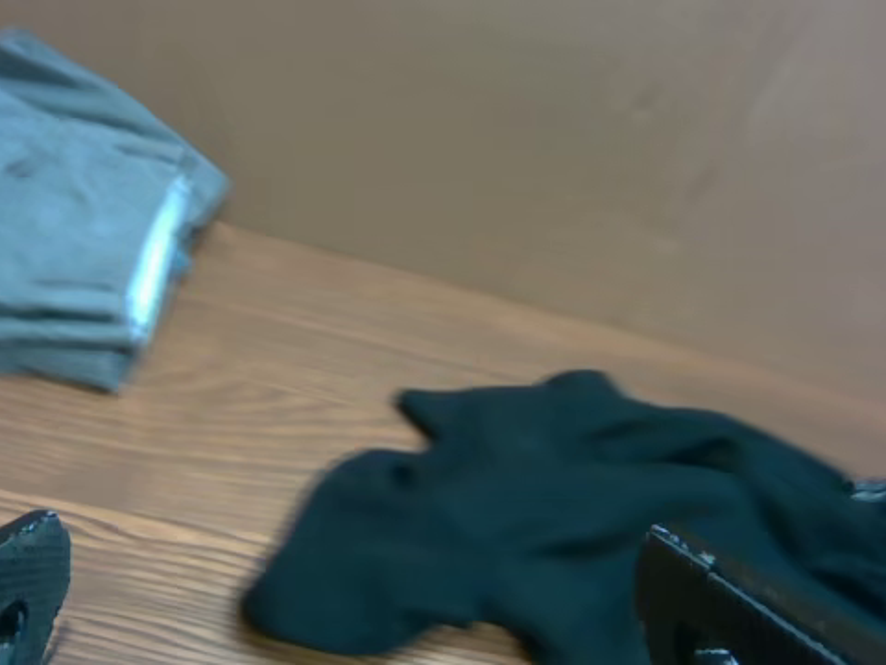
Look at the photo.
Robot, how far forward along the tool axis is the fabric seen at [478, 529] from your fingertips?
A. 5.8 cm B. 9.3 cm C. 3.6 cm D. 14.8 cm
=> D
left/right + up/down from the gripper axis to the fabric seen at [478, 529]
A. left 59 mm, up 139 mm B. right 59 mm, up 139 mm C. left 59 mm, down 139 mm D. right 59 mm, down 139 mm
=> D
